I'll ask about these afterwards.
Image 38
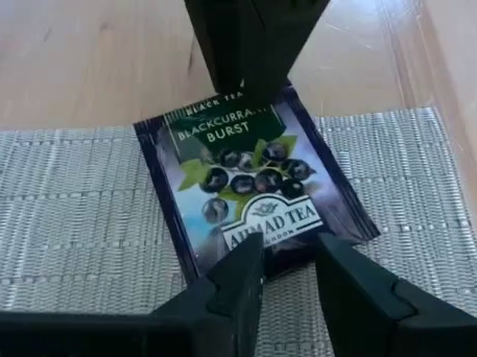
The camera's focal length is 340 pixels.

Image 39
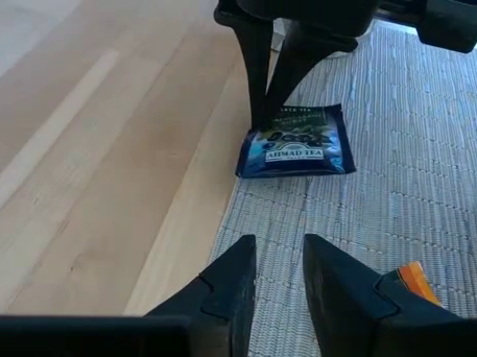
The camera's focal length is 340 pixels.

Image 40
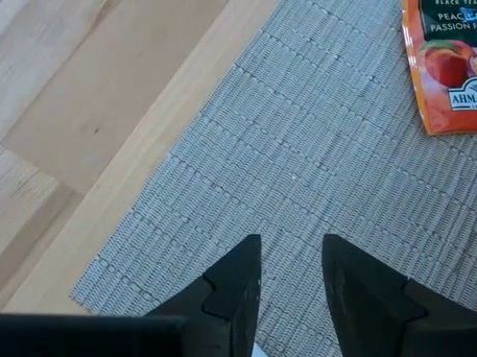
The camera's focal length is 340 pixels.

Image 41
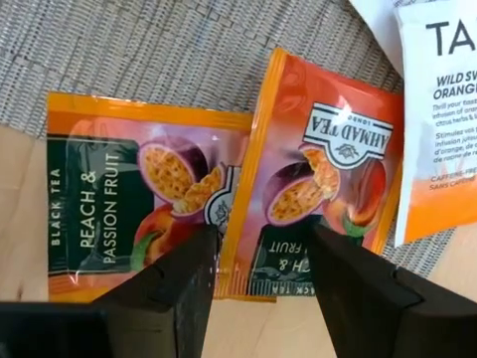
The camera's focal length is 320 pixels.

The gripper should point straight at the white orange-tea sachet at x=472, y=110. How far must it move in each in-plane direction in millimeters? Jog 75 mm right and 41 mm up.
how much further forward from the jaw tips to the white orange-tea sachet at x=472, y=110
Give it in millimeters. It's 15 mm.
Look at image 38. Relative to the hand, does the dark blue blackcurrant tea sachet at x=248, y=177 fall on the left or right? The answer is left.
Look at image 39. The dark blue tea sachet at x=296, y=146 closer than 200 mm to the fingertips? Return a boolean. True
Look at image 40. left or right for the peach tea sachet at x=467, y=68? For the peach tea sachet at x=467, y=68, it's right.
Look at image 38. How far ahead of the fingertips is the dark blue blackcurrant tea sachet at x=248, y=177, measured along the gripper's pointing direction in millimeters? That'd be 18 mm.
